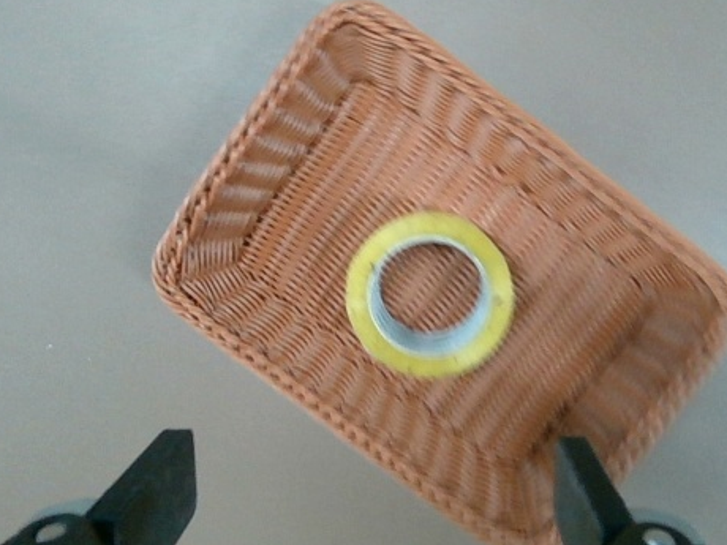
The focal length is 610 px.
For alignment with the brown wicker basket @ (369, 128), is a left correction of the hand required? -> yes
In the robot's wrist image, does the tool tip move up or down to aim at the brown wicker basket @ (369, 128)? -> up
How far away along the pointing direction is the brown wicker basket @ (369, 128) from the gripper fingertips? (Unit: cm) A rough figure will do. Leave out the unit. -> 30
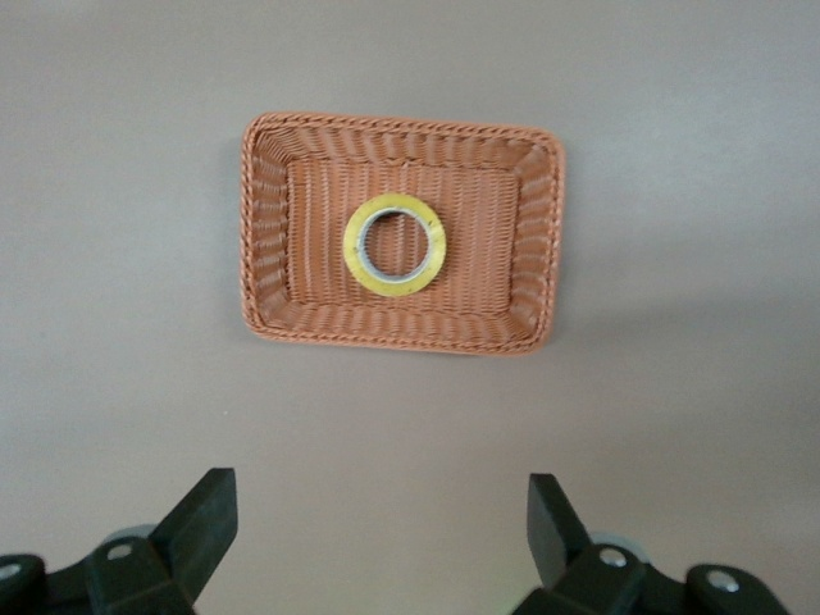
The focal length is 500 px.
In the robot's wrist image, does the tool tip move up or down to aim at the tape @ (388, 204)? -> up
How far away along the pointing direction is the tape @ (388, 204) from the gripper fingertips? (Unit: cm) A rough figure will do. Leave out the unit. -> 39
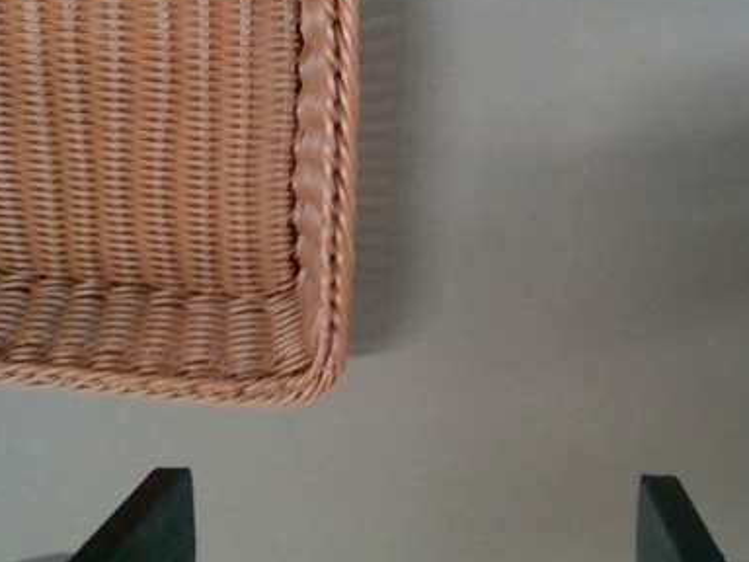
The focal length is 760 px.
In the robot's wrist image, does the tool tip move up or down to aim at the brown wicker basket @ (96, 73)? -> up
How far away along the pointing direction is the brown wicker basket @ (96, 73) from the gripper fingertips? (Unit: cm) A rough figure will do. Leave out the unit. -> 24
